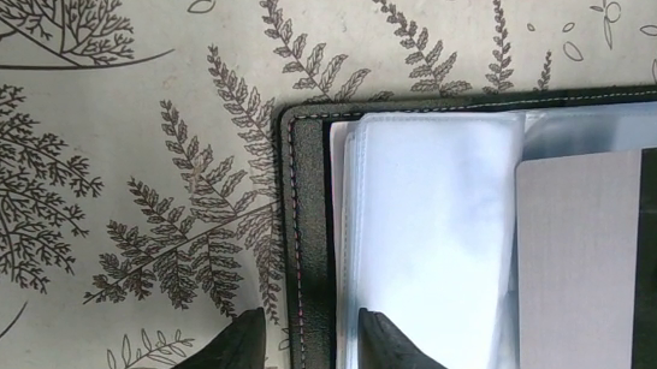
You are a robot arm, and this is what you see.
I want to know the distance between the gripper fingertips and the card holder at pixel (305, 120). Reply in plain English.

The gap from the gripper tips to the card holder at pixel (305, 120) is around 5.6 cm.

